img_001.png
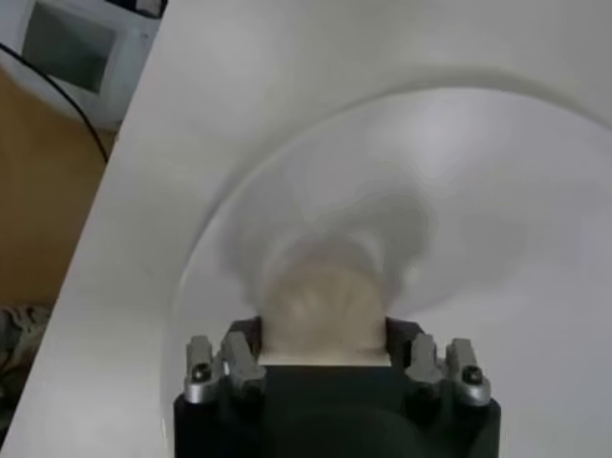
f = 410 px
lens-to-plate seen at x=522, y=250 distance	23.8cm
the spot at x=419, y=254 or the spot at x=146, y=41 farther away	The spot at x=146, y=41
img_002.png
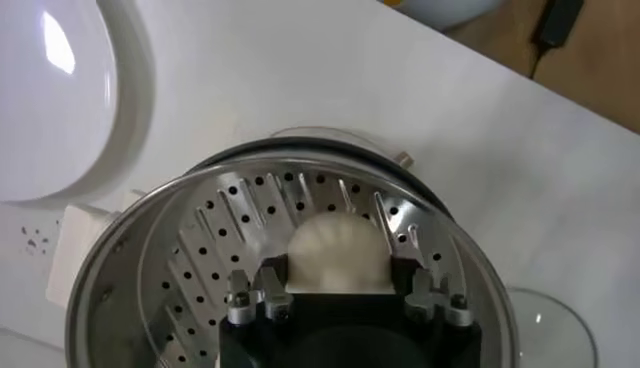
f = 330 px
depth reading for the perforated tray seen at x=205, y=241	27.3cm
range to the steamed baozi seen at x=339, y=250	23.2cm
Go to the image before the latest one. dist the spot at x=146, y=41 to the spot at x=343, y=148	68.0cm
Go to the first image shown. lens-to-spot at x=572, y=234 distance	23.4cm
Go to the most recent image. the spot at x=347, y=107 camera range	37.8cm
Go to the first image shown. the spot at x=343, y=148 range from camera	22.5cm
